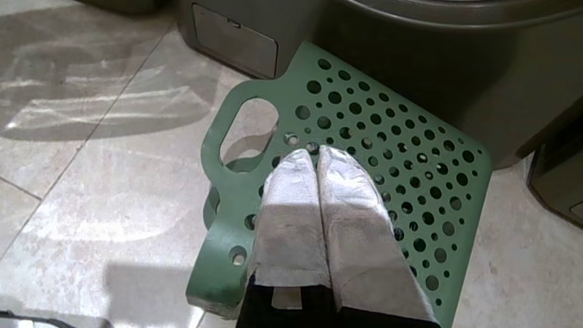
The spot at (225, 50) and the spot at (260, 13): which is further from the camera?
=> the spot at (225, 50)
The spot at (225, 50) is how far from the spot at (332, 133)? Roughly is fine.
=> about 14 inches
Measure the spot at (260, 13) to the spot at (509, 114), straight line. Roughly is fine.
=> about 16 inches
From the camera, how far is the spot at (342, 108)? Roughly is fine.
=> about 24 inches
How far is the spot at (23, 284) located from the spot at (342, 108)? Roughly is fine.
=> about 23 inches
What's the distance to the spot at (332, 133) from the camera position? Roughly is fine.
=> about 24 inches
Compute the depth of the spot at (204, 212) in camera coordinates. Roughly is fine.
=> about 32 inches
So how far away from us is the spot at (509, 114) in this picture? Roughly is fine.
=> about 28 inches
